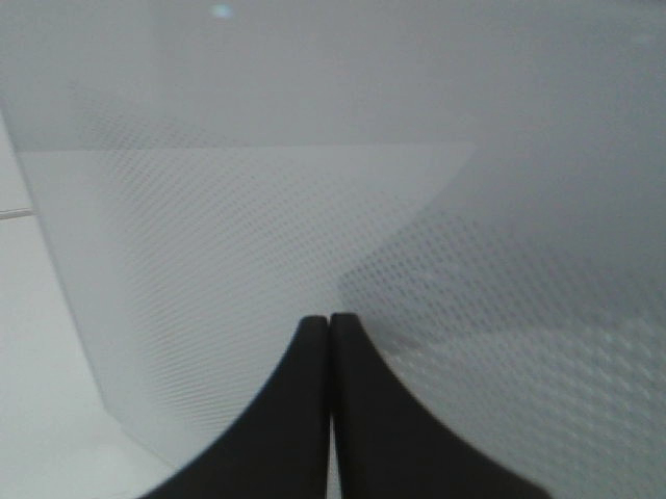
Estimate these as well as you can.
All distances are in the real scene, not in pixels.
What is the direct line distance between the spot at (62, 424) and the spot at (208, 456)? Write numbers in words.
twenty-eight centimetres
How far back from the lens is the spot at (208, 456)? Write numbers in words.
seven centimetres
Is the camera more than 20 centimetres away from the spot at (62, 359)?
yes
